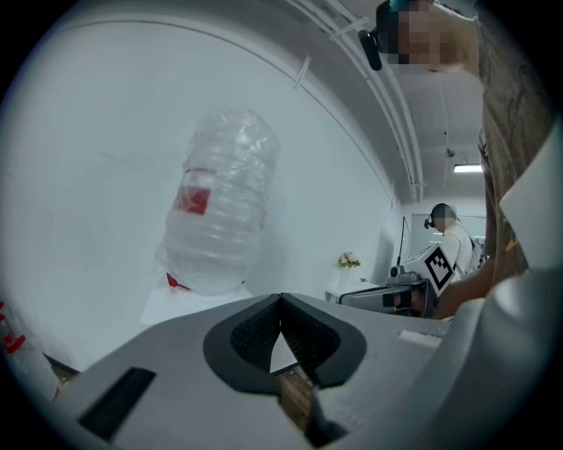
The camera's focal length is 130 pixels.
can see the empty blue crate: No
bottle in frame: Yes
